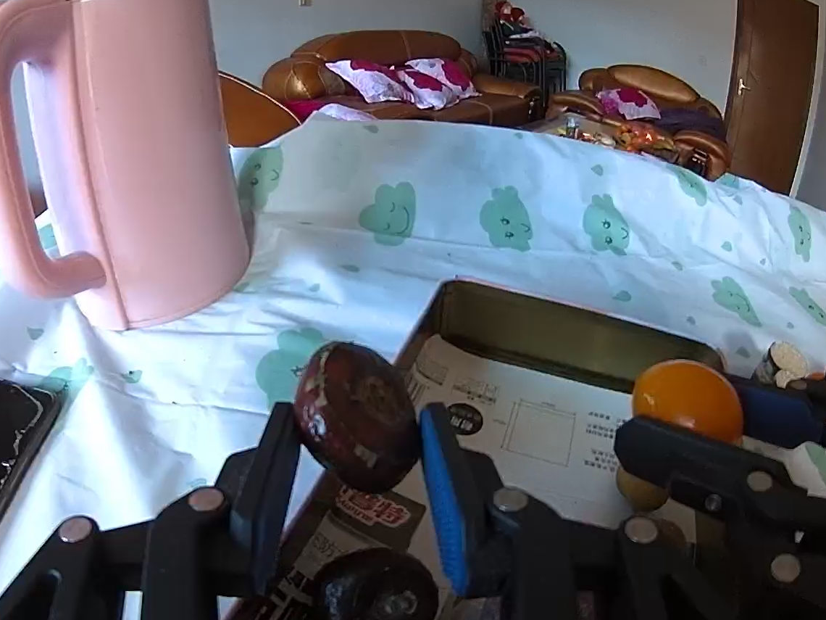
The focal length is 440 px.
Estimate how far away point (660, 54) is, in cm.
287.8
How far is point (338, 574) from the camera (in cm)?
11.3
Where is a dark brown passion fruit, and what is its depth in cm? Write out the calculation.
Location: (358, 417)
Opposite edges: (304, 370), (415, 463)
Size in pixels = √((415 - 304)² + (463 - 370)²) = 145 px
Real size ≈ 3.8 cm
Distance from the camera = focal length × real size / size in pixels = 440 × 3.8 / 145 = 11.5 cm
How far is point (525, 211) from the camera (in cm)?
34.9
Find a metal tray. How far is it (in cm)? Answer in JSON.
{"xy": [559, 315], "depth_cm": 19.8}
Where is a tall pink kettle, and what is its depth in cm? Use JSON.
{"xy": [118, 142], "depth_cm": 20.0}
